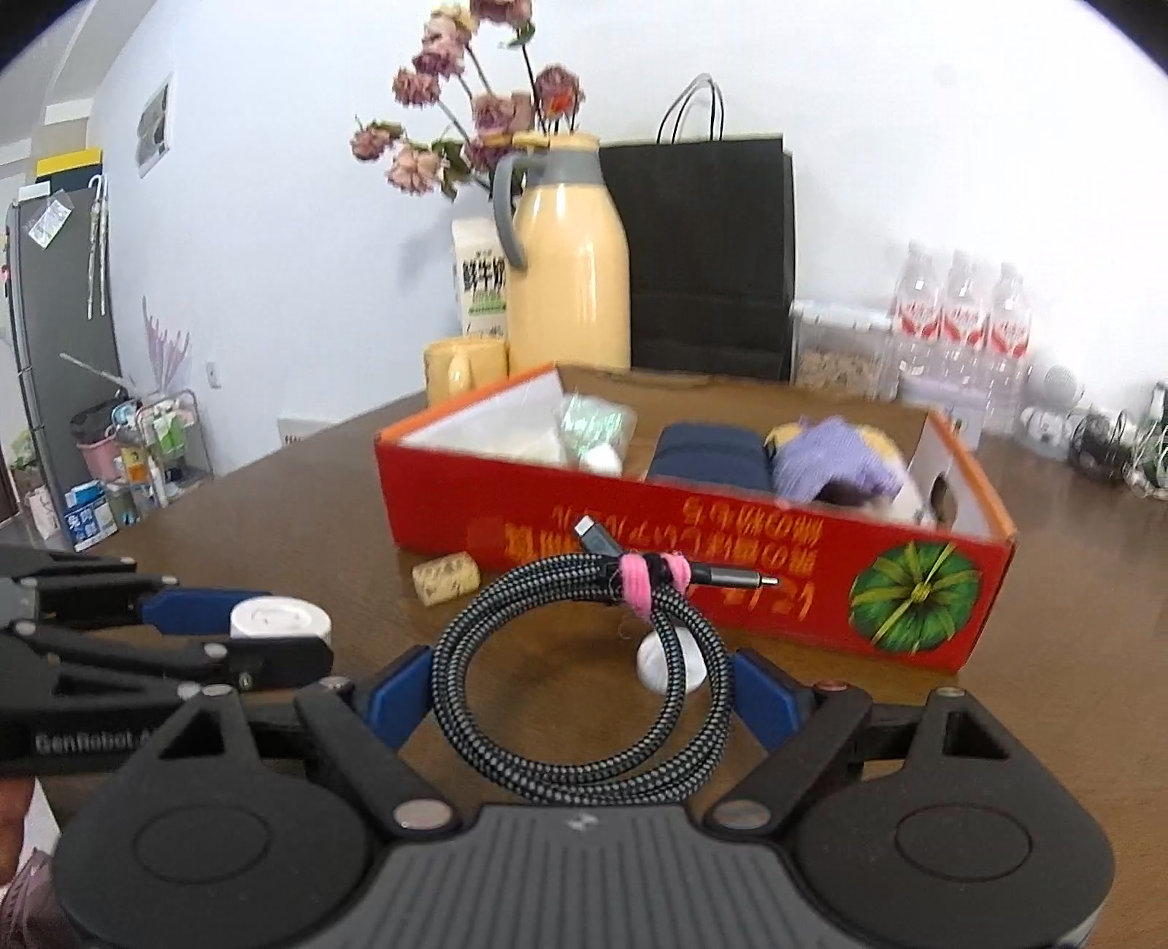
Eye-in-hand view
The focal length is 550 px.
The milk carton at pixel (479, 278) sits 64.3 cm from the camera.
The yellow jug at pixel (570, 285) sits 52.0 cm from the camera.
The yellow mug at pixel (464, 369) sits 52.8 cm from the camera.
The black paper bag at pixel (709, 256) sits 57.0 cm from the camera.
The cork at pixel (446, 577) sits 27.4 cm from the camera.
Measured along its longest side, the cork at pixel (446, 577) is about 3.6 cm.
